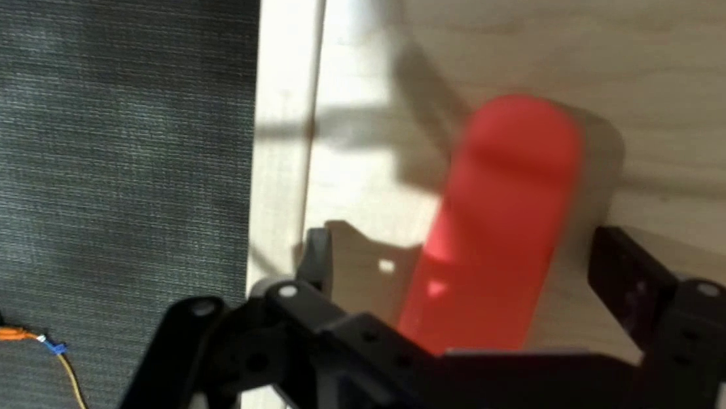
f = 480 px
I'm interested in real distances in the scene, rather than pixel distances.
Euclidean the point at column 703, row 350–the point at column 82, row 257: 115.5cm
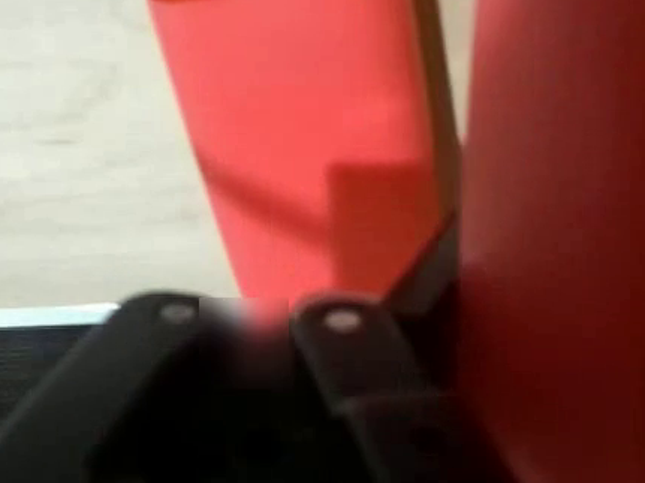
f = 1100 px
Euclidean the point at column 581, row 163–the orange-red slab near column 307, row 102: 6.7cm
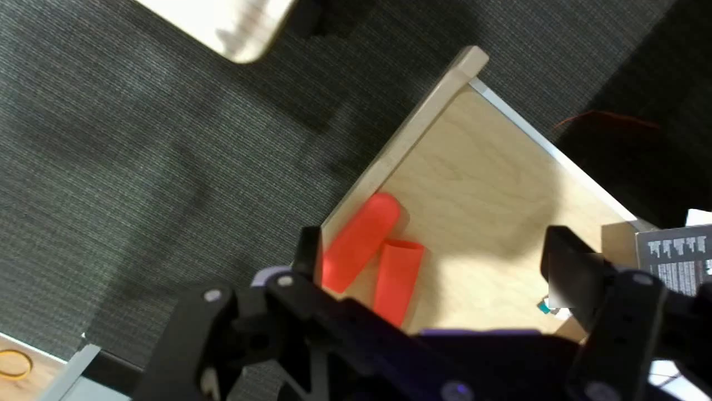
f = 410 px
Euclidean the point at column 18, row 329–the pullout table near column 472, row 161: 147.5cm
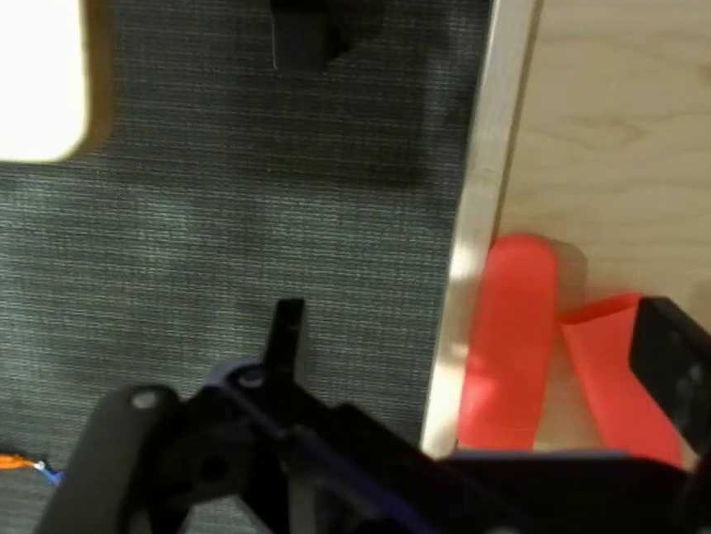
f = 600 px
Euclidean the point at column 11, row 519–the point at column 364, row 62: 119.4cm
